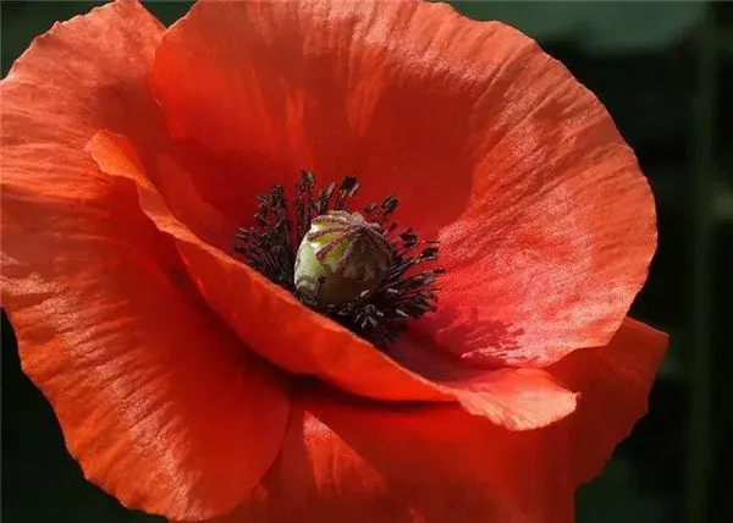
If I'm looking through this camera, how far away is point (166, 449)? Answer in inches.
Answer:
Roughly 8.3in from the viewpoint.
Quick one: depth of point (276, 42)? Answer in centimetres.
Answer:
Looks like 24.3cm.
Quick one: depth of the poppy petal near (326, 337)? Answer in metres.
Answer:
Maybe 0.210m.
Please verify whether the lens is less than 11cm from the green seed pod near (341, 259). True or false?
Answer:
False
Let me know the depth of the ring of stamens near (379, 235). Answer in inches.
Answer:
Looks like 9.2in.
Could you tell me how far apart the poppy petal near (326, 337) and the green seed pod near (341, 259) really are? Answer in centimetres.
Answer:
About 2.3cm.
